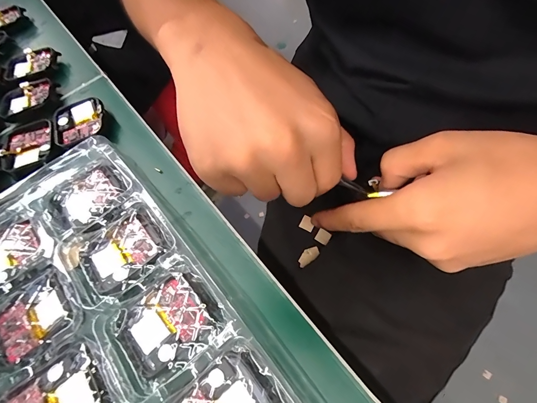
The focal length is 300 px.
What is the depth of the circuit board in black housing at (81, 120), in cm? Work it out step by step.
Endpoints: (53, 122), (102, 122)
Actual size ≈ 3.7 cm
Size in the image = 102 - 53 = 49 px
Distance = focal length * actual size / size in the image = 300 * 3.7 / 49 = 22.7 cm
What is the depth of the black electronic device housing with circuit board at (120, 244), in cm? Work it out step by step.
Endpoints: (97, 292), (168, 231)
Actual size ≈ 5.2 cm
Size in the image = sqrt((168 - 97)^2 + (292 - 231)^2) = 94 px
Distance = focal length * actual size / size in the image = 300 * 5.2 / 94 = 16.6 cm
